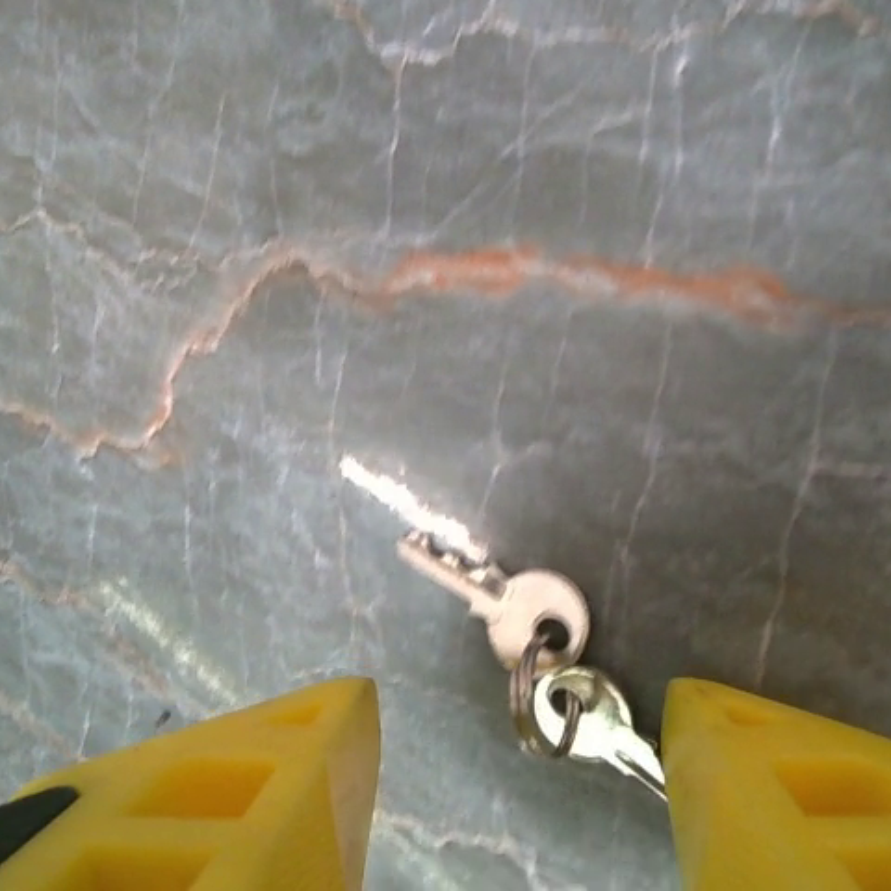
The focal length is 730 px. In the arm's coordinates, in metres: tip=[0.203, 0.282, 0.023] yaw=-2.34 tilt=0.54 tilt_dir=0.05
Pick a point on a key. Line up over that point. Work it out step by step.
Key: at (509, 606)
Spot straight below the gripper: (538, 695)
Gap right in the picture: about -0.005 m
Gap up in the picture: about 0.011 m
Picture right, in the arm's axes = (cos(yaw), sin(yaw)) = (cos(-2.34), sin(-2.34)) = (-0.696, -0.718)
Picture up, in the arm's axes = (-sin(yaw), cos(yaw)) = (0.718, -0.696)
Move = gap right * picture right + gap up * picture up = -0.005 * (-0.696, -0.718) + 0.011 * (0.718, -0.696) = (0.011, -0.004) m
New position = tip + move = (0.203, 0.282) + (0.011, -0.004) = (0.214, 0.278) m
Length of the move = sqrt(0.011^2 + (-0.004)^2) = 0.012 m
Lined up to begin with (within 0.02 m)? 0.012 < 0.02, so yes
